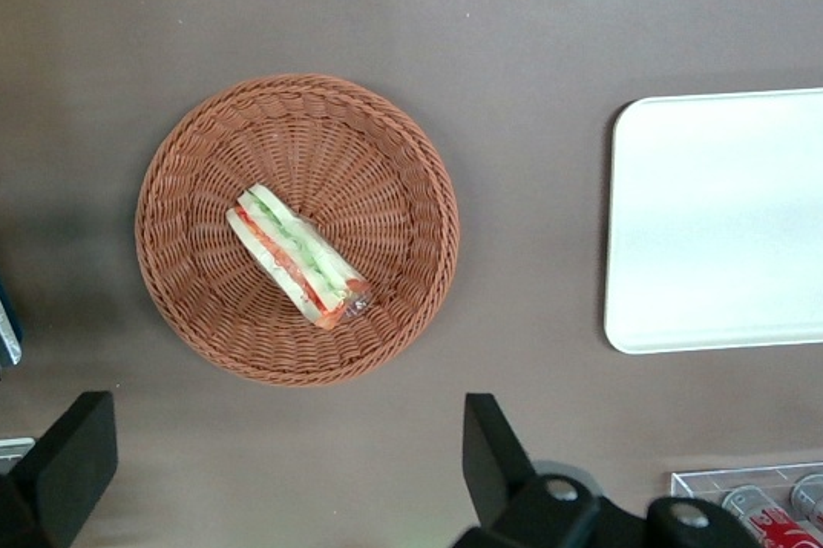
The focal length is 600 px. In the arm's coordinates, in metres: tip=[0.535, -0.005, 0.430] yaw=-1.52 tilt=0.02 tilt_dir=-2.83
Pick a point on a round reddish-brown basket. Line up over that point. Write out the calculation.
Round reddish-brown basket: pixel (189, 167)
Spot straight below the gripper: (320, 186)
Offset right in the image ≈ -0.121 m
Offset up in the image ≈ 0.021 m
Image right, in the arm's axes = (cos(yaw), sin(yaw)) = (cos(-1.52), sin(-1.52)) = (0.051, -0.999)
Image up, in the arm's axes = (-sin(yaw), cos(yaw)) = (0.999, 0.051)
Move = offset right × image right + offset up × image up = -0.121 × (0.051, -0.999) + 0.021 × (0.999, 0.051) = (0.015, 0.122) m
New position = tip + move = (0.535, -0.005) + (0.015, 0.122) = (0.550, 0.117) m
Distance to move = √(0.015² + 0.122²) = 0.123 m
Already lined up (within 0.02 m)? 0.123 ≥ 0.02, so no
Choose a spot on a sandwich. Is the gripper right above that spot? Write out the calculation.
Sandwich: pixel (299, 253)
Spot straight below the gripper: (320, 186)
Offset right in the image ≈ -0.017 m
Offset up in the image ≈ -0.046 m
Image right, in the arm's axes = (cos(yaw), sin(yaw)) = (cos(-1.52), sin(-1.52)) = (0.051, -0.999)
Image up, in the arm's axes = (-sin(yaw), cos(yaw)) = (0.999, 0.051)
Move = offset right × image right + offset up × image up = -0.017 × (0.051, -0.999) + (-0.046) × (0.999, 0.051) = (-0.047, 0.015) m
New position = tip + move = (0.535, -0.005) + (-0.047, 0.015) = (0.488, 0.010) m
Distance to move = √((-0.047)² + 0.015²) = 0.049 m
Lined up (within 0.02 m)? 0.049 ≥ 0.02, so no
